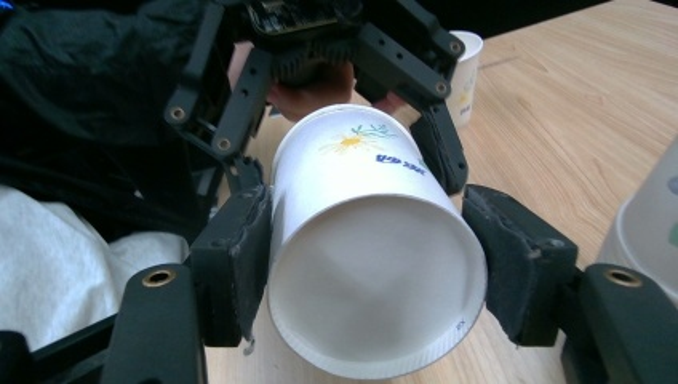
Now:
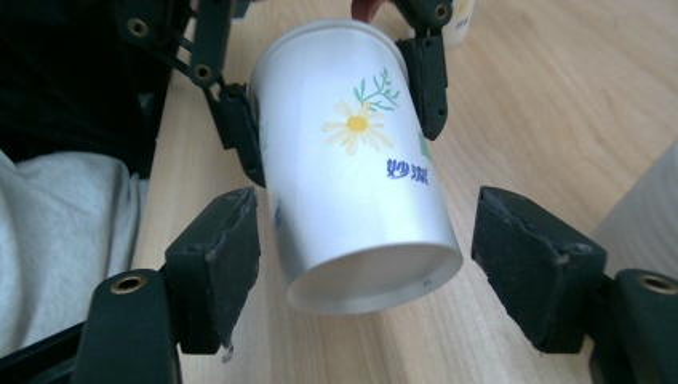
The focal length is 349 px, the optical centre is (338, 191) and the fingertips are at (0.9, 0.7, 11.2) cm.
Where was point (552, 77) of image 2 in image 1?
[547, 150]
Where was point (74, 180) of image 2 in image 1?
[151, 256]
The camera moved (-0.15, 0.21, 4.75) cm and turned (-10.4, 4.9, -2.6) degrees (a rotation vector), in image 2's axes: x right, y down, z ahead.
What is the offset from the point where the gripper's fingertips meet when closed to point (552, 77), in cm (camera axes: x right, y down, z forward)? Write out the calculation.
In image 1: (547, 150)
Lens distortion: small
With the camera's turn undone = (547, 150) rotated by (10.4, -4.9, 2.6) degrees = (518, 96)
Parallax in x = 518 - 552 = -34 px
Pixels from centre = 518 - 338 = 180 px
Depth = (focal length * move right - pixels from centre * move ahead) / parallax = (349 * (-0.15) - 180 * 4.75) / (-34) = (-52.35 - 855) / (-34) = -907.35 / (-34) = 26.7 cm
Right of the camera: about 16.6 cm
Down from the camera: about -8.8 cm
From the fingertips = (right, down, depth) - fingertips = (16.6, -8.8, 26.7) - (0.9, 0.7, 11.2) = (15.7, -9.5, 15.5) cm
Is that point where the fingertips would close? no
